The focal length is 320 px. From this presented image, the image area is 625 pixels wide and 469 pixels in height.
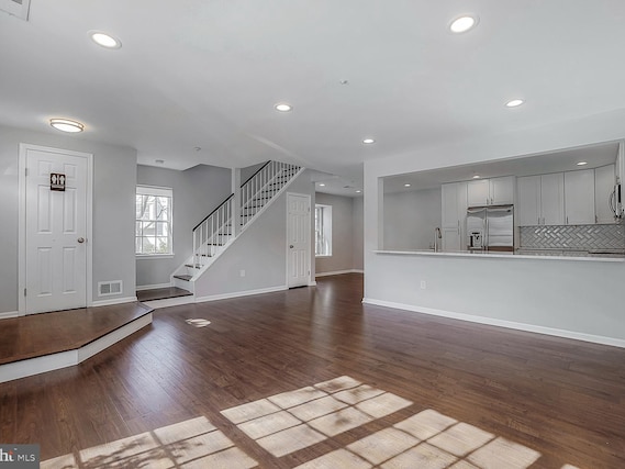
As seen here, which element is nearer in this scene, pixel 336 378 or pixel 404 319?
pixel 336 378

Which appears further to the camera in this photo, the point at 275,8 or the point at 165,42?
the point at 165,42

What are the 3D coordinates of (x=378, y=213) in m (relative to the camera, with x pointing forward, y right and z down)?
(5.62, 1.15, -0.36)

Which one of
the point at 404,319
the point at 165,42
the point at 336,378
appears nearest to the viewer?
the point at 165,42

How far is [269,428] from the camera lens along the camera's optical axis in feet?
6.61

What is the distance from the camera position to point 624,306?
346 cm

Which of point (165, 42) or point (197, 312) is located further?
point (197, 312)

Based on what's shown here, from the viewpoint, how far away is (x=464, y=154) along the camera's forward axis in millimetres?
4591

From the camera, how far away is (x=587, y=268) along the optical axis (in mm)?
3688

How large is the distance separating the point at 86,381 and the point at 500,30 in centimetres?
410

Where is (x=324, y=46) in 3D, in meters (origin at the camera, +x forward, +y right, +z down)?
(2.34, 0.09, -1.36)

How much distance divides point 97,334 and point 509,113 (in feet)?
16.6

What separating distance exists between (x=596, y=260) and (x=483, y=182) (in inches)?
134

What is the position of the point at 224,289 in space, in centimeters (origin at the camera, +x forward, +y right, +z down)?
(625, -170, 106)

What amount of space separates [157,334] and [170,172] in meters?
3.98

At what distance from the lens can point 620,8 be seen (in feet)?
6.28

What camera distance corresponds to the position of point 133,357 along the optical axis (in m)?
3.26

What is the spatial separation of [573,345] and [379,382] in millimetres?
2507

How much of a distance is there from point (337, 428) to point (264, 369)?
3.61 feet

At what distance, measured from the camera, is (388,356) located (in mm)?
3234

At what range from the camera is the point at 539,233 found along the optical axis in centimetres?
629

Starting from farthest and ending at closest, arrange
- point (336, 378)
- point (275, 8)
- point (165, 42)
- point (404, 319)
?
point (404, 319)
point (336, 378)
point (165, 42)
point (275, 8)

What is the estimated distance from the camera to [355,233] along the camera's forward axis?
36.4 feet
